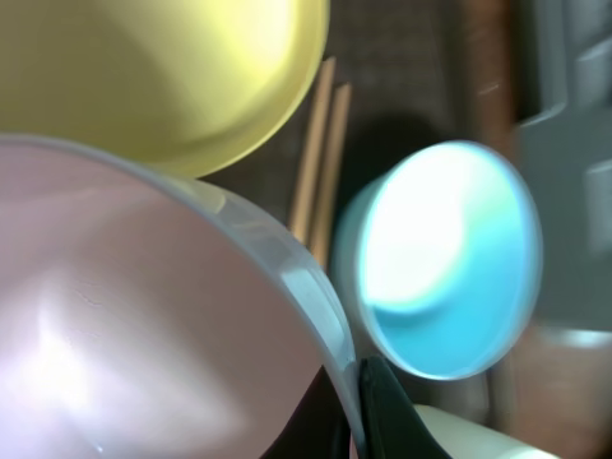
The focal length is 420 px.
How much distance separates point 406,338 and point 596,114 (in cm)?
18.0

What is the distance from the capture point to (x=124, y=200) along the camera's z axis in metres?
0.117

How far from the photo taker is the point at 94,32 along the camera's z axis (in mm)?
178

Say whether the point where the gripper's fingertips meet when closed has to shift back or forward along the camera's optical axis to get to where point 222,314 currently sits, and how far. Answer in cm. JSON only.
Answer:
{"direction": "forward", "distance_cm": 3.2}

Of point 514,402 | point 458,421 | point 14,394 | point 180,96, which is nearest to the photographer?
point 14,394

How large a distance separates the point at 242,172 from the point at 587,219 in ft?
0.712

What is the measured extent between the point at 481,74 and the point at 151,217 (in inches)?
9.52

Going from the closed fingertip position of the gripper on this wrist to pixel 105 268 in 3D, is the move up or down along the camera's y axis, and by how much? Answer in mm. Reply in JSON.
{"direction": "up", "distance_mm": 23}

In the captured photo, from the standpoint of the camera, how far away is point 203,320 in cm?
12.9

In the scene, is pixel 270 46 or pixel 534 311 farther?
pixel 534 311

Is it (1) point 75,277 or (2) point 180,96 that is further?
(2) point 180,96

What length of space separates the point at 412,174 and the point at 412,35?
0.086 meters

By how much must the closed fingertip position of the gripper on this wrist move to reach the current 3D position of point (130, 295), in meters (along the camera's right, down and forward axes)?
(-0.061, -0.014, 0.034)

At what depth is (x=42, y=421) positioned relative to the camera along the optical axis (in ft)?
0.412

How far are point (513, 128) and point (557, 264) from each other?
3.98 inches

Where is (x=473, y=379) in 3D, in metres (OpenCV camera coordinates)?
(0.113, 0.101, 0.268)

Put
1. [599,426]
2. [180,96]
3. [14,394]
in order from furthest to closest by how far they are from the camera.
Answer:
[599,426] → [180,96] → [14,394]

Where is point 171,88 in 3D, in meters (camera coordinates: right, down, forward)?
(-0.058, -0.062, 0.188)

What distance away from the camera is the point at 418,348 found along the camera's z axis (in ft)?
0.719

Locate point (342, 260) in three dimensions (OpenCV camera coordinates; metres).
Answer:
(0.019, 0.016, 0.212)

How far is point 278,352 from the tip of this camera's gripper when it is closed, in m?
0.033

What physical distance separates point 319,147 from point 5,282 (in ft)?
0.471

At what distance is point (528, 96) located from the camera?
279 millimetres

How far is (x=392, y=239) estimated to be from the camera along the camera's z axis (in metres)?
0.236

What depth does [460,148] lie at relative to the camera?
0.660 ft

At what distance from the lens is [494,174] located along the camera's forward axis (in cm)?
21.3
